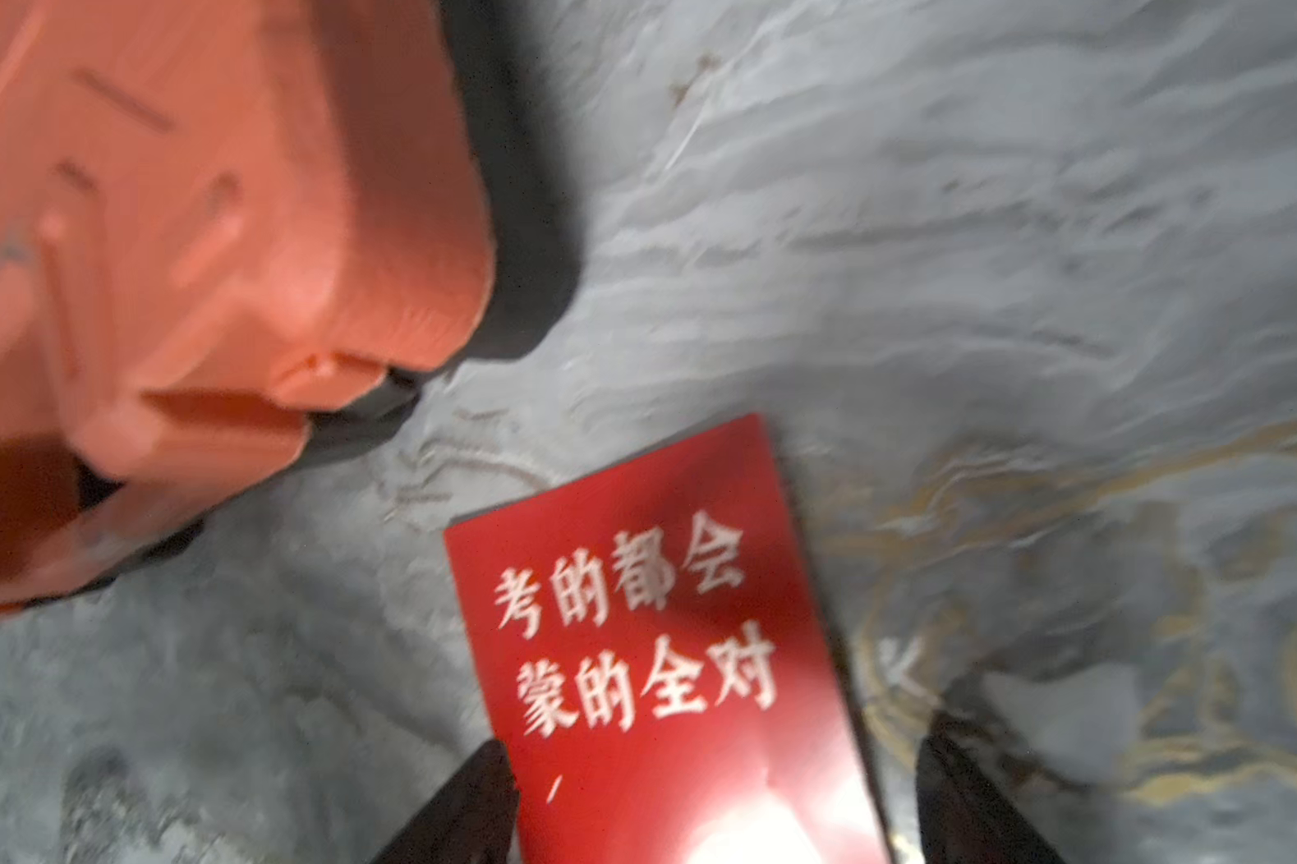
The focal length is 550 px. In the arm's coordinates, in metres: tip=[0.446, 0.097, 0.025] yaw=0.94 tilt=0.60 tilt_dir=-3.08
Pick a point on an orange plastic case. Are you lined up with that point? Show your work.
Orange plastic case: at (225, 222)
Going straight down, the gripper lands at: (754, 732)
Gap right in the image ≈ -0.059 m
Gap up in the image ≈ 0.082 m
Image right, in the arm's axes = (cos(yaw), sin(yaw)) = (cos(0.94), sin(0.94)) = (0.590, 0.808)
Image up, in the arm's axes = (-sin(yaw), cos(yaw)) = (-0.808, 0.590)
Move = gap right · image right + gap up · image up = -0.059 · (0.590, 0.808) + 0.082 · (-0.808, 0.590) = (-0.101, 0.001) m
Goal = tip + move = (0.446, 0.097) + (-0.101, 0.001) = (0.345, 0.098) m
Length of the move = √((-0.101)² + 0.001²) = 0.101 m
Lined up (within 0.02 m)? 0.101 ≥ 0.02, so no
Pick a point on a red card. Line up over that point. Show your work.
Red card: at (701, 835)
Going straight down, the gripper lands at: (754, 732)
Gap right in the image ≈ -0.012 m
Gap up in the image ≈ -0.024 m
Image right, in the arm's axes = (cos(yaw), sin(yaw)) = (cos(0.94), sin(0.94)) = (0.590, 0.808)
Image up, in the arm's axes = (-sin(yaw), cos(yaw)) = (-0.808, 0.590)
Move = gap right · image right + gap up · image up = -0.012 · (0.590, 0.808) + (-0.024) · (-0.808, 0.590) = (0.012, -0.024) m
Goal = tip + move = (0.446, 0.097) + (0.012, -0.024) = (0.458, 0.073) m
Length of the move = √(0.012² + (-0.024)²) = 0.027 m
Lined up to begin with (within 0.02 m)? 0.027 ≥ 0.02, so no
